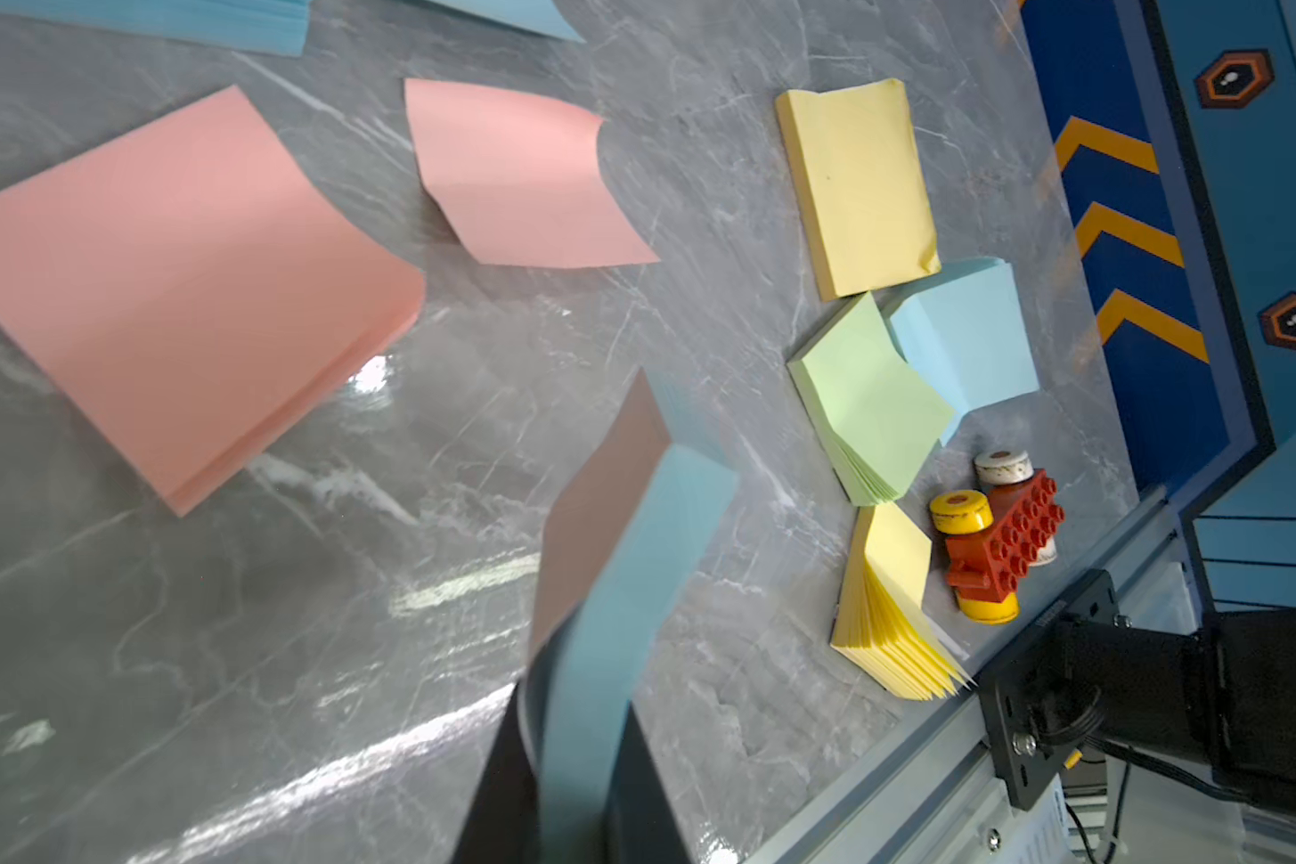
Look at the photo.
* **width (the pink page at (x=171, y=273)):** 8 centimeters
